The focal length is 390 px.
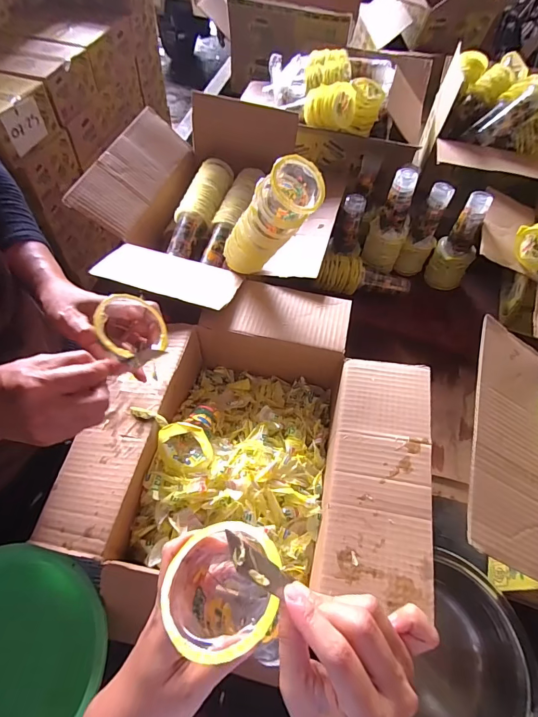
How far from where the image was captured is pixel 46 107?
1135 mm

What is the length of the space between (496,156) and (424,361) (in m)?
0.495

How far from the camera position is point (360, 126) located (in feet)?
2.750

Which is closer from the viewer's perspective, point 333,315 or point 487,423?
point 487,423

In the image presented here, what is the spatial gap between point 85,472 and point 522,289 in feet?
2.681

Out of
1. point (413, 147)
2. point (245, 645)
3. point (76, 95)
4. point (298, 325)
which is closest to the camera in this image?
point (245, 645)

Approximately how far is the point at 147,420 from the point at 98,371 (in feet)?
0.601

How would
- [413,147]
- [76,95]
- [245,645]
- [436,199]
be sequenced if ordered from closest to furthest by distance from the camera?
[245,645]
[436,199]
[413,147]
[76,95]

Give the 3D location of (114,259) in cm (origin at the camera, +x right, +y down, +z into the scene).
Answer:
(-25.5, -16.3, 63.7)

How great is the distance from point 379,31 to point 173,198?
1.037 metres

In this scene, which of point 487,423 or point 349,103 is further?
point 349,103

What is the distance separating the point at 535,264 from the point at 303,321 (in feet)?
1.506

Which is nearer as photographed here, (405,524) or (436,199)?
(405,524)

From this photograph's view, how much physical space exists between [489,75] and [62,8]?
1613 millimetres

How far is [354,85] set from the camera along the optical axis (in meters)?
0.798

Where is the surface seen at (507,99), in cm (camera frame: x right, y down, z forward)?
(53.4, -57.9, 86.2)

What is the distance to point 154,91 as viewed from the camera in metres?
1.749

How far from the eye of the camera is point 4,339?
0.408 meters

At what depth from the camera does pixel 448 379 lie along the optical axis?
0.723 meters

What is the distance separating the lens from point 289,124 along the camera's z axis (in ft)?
2.565

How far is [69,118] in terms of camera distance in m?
1.241

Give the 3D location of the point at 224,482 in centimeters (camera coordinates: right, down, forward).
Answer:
(-5.8, 16.1, 49.8)

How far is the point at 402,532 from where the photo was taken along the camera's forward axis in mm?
436
